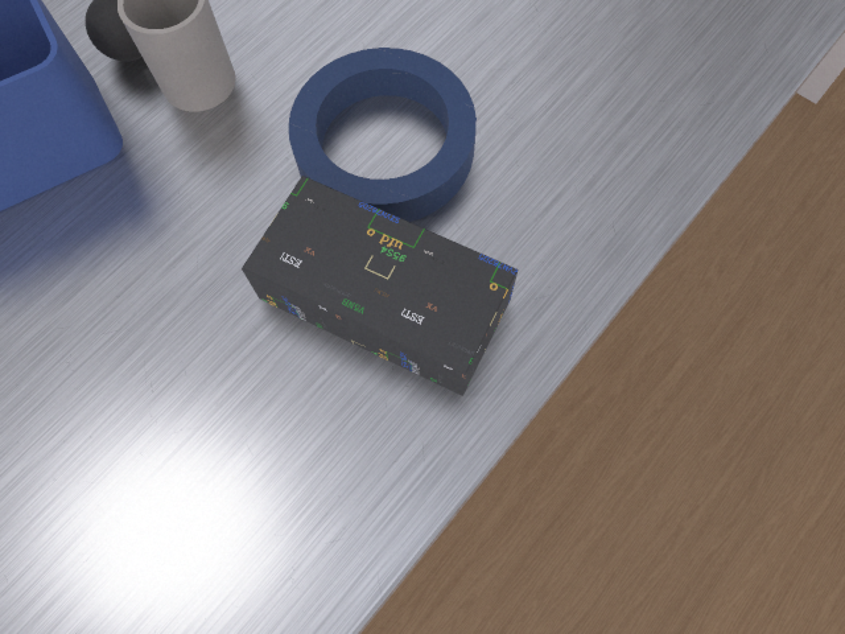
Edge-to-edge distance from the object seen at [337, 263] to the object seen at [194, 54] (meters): 0.10
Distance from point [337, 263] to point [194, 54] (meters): 0.15
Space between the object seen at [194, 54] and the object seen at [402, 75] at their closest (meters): 0.05
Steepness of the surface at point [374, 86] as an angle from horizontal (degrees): 90
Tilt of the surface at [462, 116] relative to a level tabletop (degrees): 0
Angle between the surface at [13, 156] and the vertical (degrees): 0
